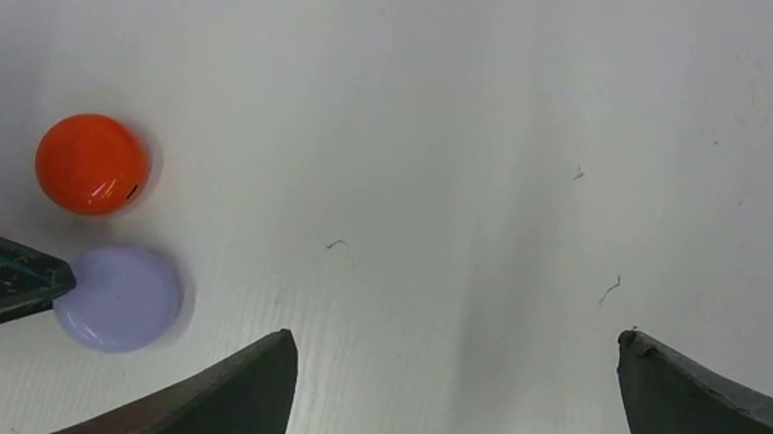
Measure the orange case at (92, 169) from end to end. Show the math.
True span ≈ 4.8 cm
Edges: (92, 114), (92, 215)
Apparent span = 215 − 114 = 101 px
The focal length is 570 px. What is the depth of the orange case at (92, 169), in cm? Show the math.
Depth = focal length × true span ÷ apparent span = 570 × 4.8 ÷ 101 = 27.1 cm
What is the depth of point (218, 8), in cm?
29.3
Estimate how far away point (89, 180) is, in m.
0.26
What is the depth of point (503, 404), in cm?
27.0
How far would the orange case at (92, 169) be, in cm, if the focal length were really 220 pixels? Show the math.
Depth = focal length × true span ÷ apparent span = 220 × 4.8 ÷ 101 = 10.5 cm
